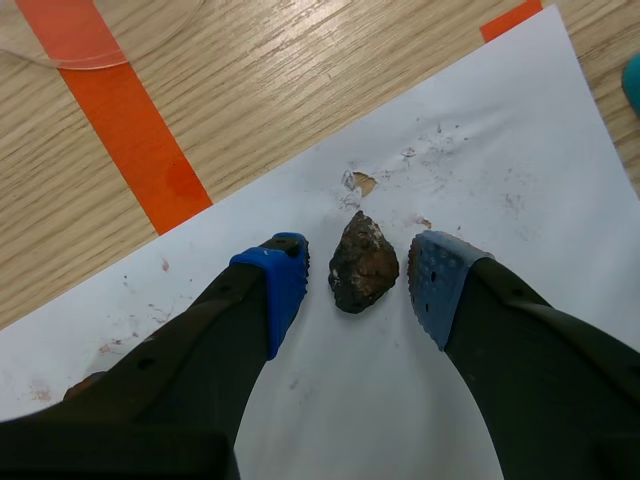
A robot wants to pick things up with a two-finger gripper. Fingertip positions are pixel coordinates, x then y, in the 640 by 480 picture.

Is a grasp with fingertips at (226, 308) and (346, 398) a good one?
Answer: No

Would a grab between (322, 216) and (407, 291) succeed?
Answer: Yes

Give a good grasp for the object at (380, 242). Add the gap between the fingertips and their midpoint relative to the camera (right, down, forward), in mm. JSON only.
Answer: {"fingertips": [[291, 294], [423, 231]], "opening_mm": 44, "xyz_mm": [10, 5, 118]}

